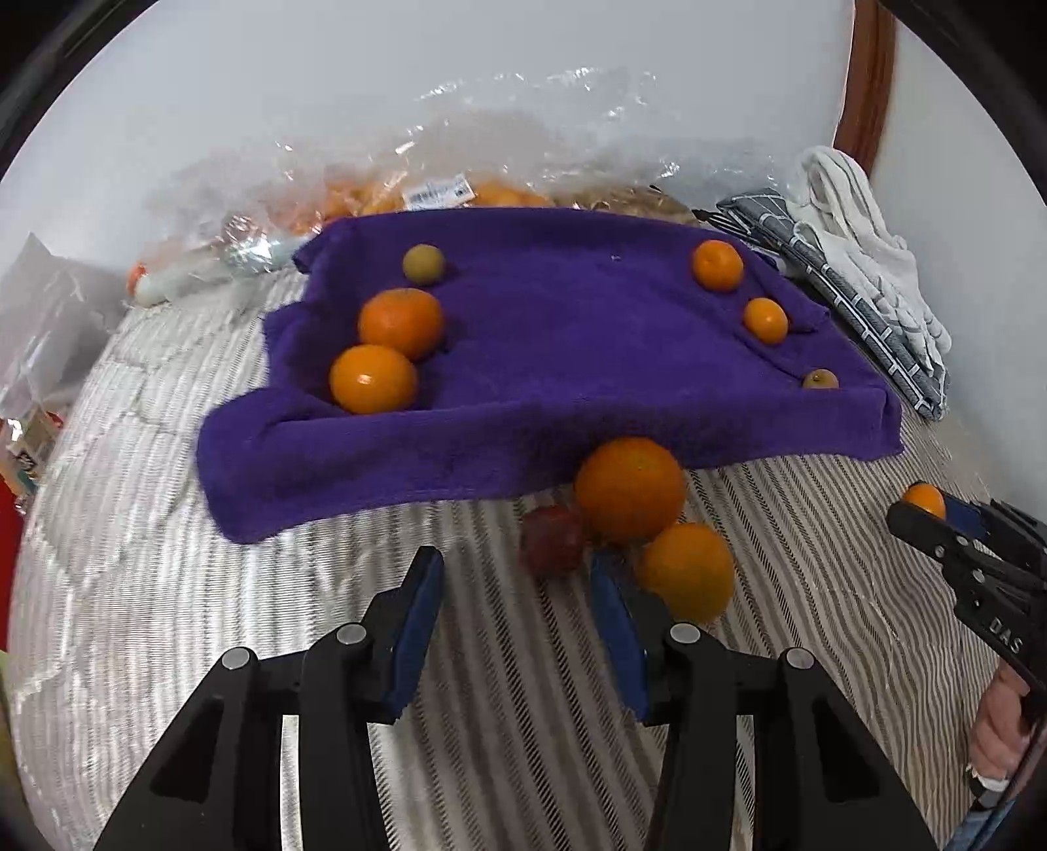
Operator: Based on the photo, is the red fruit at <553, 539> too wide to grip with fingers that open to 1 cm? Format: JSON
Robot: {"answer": true}
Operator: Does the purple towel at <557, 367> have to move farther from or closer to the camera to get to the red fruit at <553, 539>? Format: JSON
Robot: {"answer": "closer"}
